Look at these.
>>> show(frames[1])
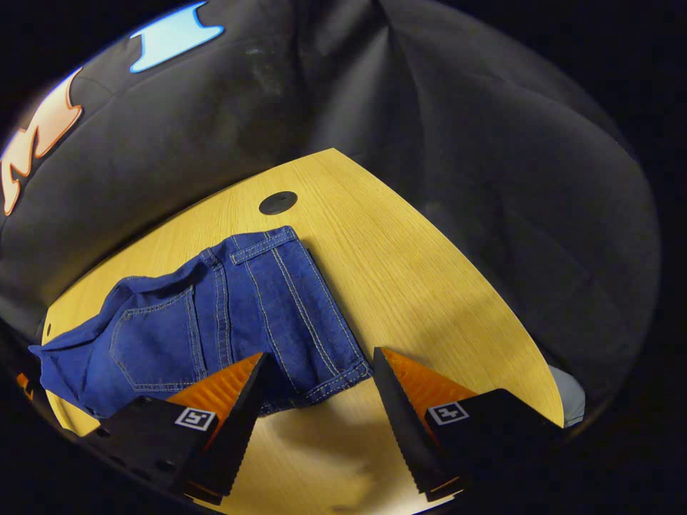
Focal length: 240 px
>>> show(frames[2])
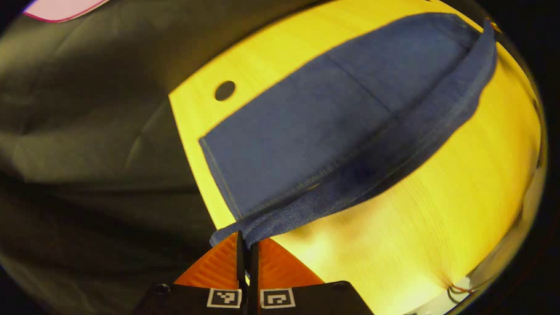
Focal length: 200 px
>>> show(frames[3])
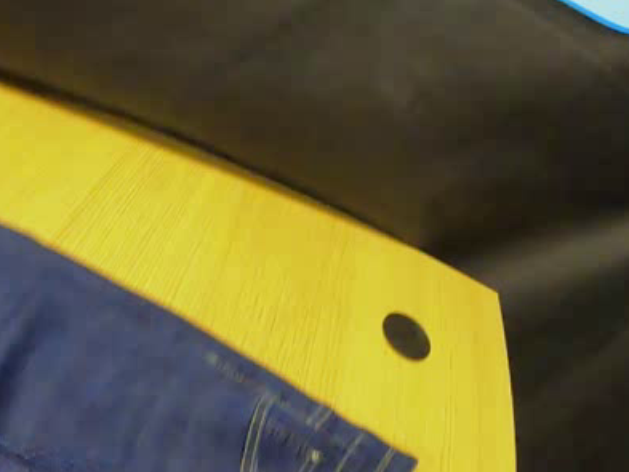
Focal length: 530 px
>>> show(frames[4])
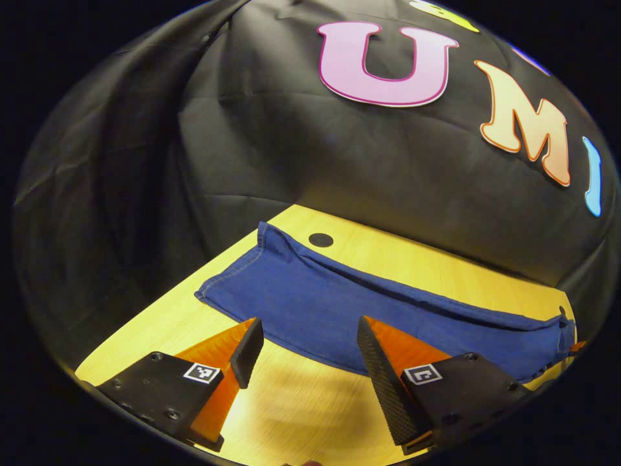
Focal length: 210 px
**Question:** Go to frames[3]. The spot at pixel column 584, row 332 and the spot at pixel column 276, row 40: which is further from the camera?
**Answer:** Depth comparison of the spot at pixel column 584, row 332 and the spot at pixel column 276, row 40: the farther is the spot at pixel column 584, row 332.

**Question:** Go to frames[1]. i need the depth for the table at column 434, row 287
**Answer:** The table at column 434, row 287 sits 18.1 cm from the camera.

